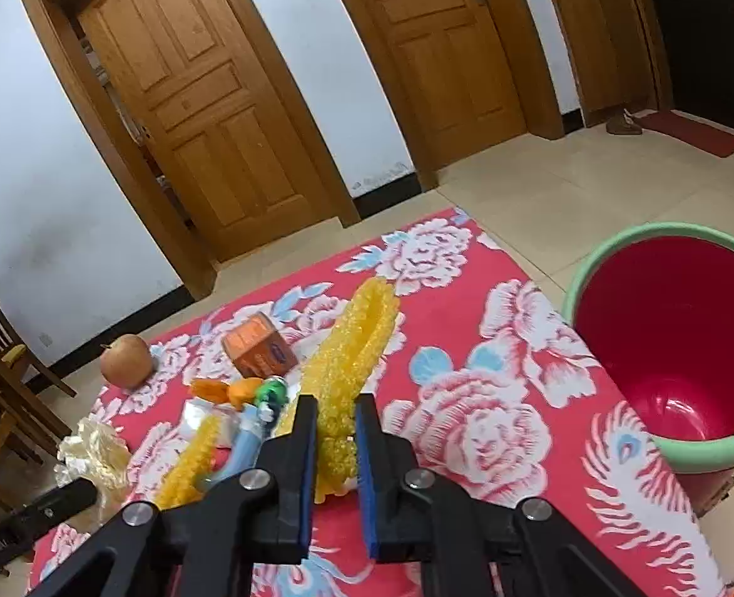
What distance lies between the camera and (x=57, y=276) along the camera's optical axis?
1638 millimetres

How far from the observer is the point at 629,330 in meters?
0.354

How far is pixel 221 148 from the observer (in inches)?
72.17

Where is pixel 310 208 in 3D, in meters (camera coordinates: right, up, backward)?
(-0.306, 0.494, -2.048)

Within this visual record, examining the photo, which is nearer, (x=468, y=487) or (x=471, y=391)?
(x=468, y=487)

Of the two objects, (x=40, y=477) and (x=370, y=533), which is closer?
(x=370, y=533)

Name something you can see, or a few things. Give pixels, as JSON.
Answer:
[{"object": "yellow foam fruit net", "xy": [350, 362]}]

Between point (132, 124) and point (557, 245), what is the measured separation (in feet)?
7.191

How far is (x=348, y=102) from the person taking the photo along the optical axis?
1614mm

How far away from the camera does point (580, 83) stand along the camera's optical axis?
1.740 m

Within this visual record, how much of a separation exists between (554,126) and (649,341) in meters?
1.989

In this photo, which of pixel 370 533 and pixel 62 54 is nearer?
pixel 370 533

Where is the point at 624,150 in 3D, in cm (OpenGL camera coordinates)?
(134.4, 76.1, -154.7)

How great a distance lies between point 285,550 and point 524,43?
2333mm

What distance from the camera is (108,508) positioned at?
168mm

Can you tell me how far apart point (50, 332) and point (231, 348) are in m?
2.357

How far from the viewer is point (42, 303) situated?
1681 millimetres

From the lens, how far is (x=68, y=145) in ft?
4.387
